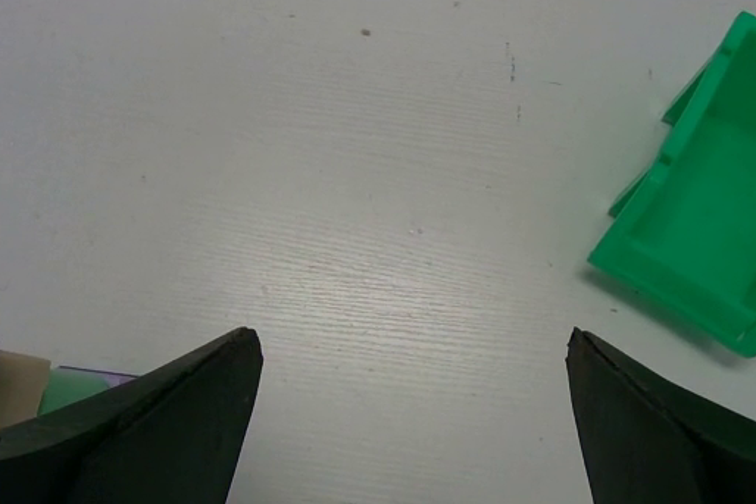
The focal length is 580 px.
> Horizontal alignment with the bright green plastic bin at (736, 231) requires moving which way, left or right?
right
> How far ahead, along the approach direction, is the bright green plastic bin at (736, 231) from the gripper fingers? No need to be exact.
about 8 in
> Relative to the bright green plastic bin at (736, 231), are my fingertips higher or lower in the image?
lower
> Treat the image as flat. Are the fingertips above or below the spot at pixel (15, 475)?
above
